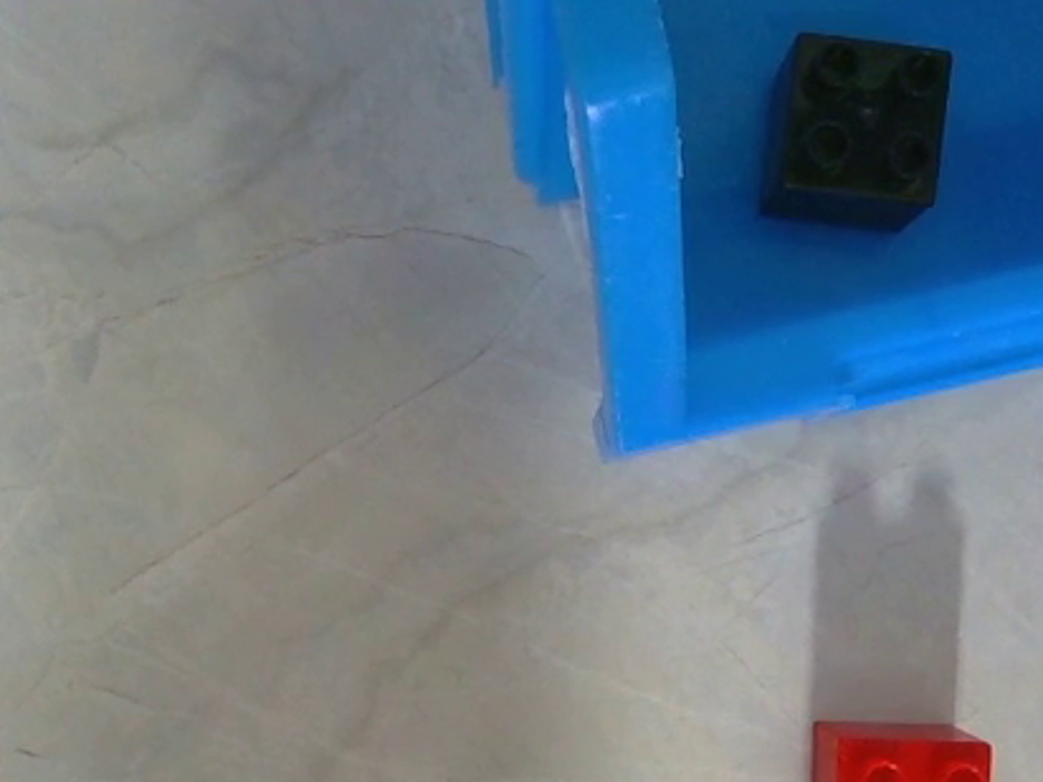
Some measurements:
Check this for me: is the black brick near (856, 132) narrower than 2 centimeters? Return a boolean.
false

hey, quick one: which side does the black brick near (856, 132) need to scoot toward to be centred horizontally in the picture?
left

